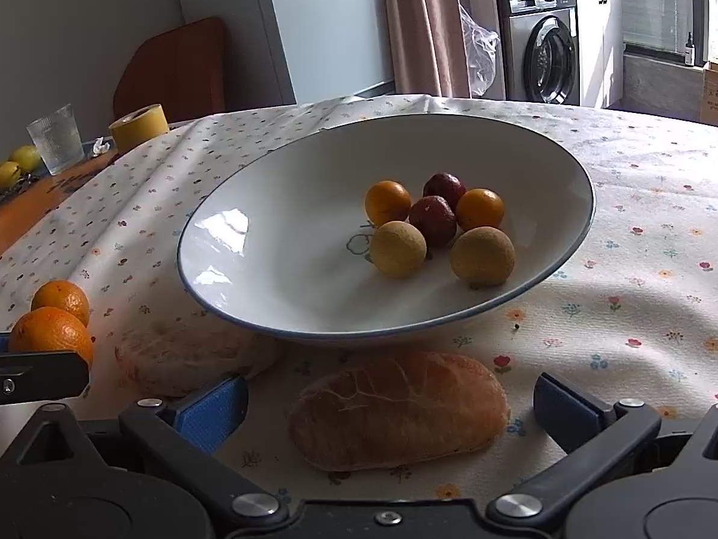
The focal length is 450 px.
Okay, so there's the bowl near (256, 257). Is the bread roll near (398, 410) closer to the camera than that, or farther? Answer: closer
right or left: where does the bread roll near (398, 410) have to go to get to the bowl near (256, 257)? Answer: left
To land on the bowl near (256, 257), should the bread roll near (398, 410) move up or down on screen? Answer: up
